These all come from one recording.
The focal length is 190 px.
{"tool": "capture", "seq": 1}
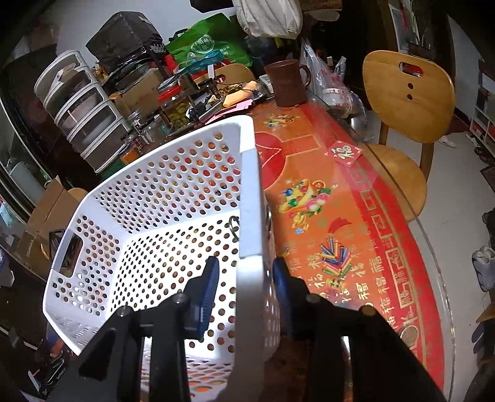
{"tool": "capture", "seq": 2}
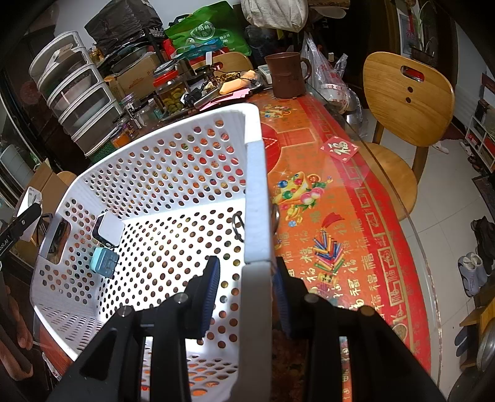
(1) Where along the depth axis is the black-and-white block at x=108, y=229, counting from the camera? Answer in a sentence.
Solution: The camera depth at the black-and-white block at x=108, y=229 is 24.6 centimeters.
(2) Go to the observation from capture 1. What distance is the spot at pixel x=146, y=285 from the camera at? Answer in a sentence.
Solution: The spot at pixel x=146, y=285 lies at roughly 22.6 centimeters from the camera.
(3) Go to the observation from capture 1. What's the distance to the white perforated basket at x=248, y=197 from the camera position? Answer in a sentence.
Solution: The estimated depth of the white perforated basket at x=248, y=197 from the camera is 8.7 centimeters.
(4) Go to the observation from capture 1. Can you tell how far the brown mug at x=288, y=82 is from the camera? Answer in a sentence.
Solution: The brown mug at x=288, y=82 lies at roughly 37.2 centimeters from the camera.
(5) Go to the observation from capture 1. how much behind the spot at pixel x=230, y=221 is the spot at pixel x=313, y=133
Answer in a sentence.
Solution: Depth-wise, the spot at pixel x=313, y=133 exceeds the spot at pixel x=230, y=221 by 7.9 centimeters.
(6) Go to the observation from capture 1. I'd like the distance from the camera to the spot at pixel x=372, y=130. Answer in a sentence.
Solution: The spot at pixel x=372, y=130 appears at a camera distance of 76.9 centimeters.
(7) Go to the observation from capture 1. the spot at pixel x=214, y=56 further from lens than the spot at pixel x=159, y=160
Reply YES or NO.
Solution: YES
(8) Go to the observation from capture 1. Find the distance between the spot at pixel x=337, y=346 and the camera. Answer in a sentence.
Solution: The spot at pixel x=337, y=346 lies at roughly 4.7 centimeters from the camera.
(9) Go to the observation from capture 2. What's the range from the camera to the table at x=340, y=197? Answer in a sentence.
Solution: The table at x=340, y=197 has a depth from the camera of 21.2 centimeters.
